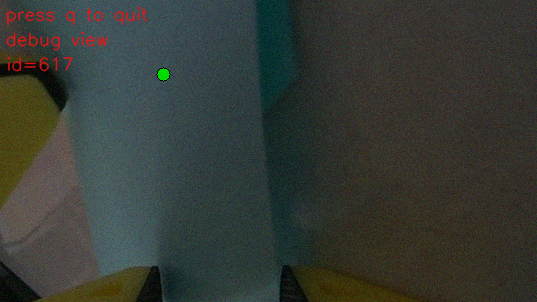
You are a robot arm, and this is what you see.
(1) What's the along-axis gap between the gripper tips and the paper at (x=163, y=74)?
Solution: 0.7 in
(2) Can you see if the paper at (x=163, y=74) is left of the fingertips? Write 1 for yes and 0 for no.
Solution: 1
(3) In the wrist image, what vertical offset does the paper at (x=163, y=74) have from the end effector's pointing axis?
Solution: 1.6 in up
